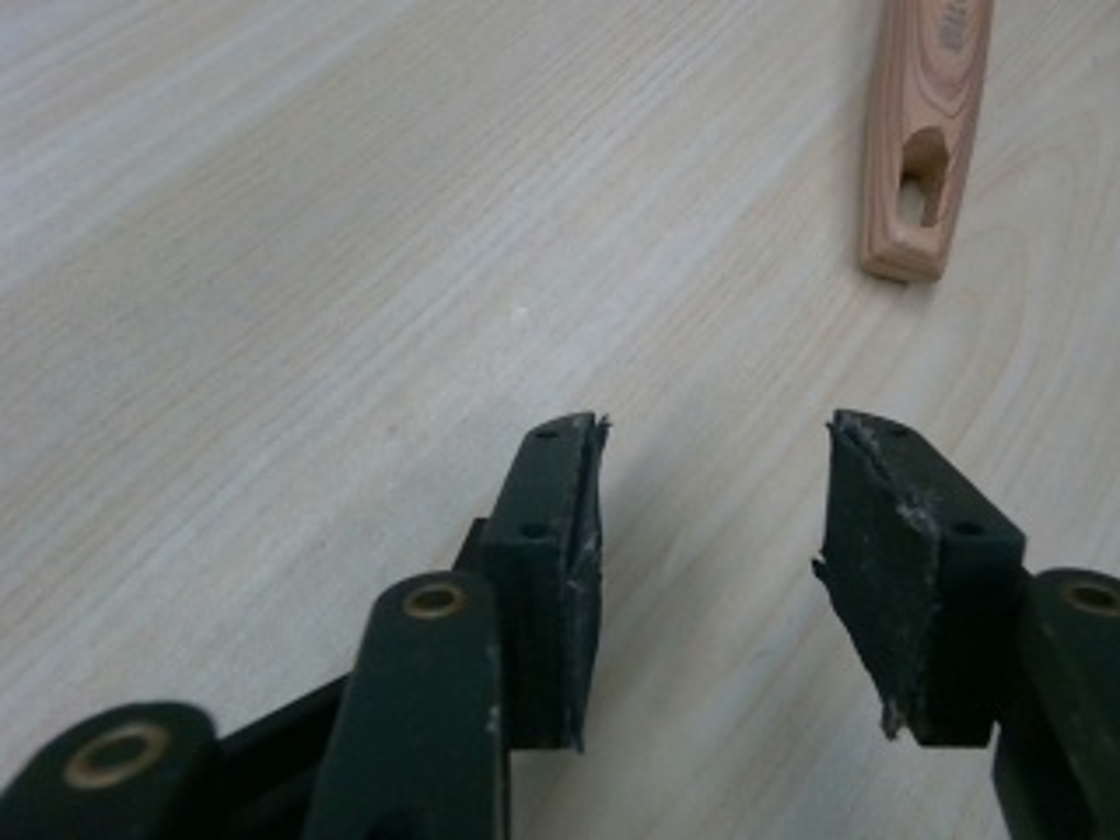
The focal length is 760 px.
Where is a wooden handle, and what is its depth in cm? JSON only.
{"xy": [897, 211], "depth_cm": 15.2}
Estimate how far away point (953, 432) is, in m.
0.148
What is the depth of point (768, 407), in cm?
14.1
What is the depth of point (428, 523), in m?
0.121
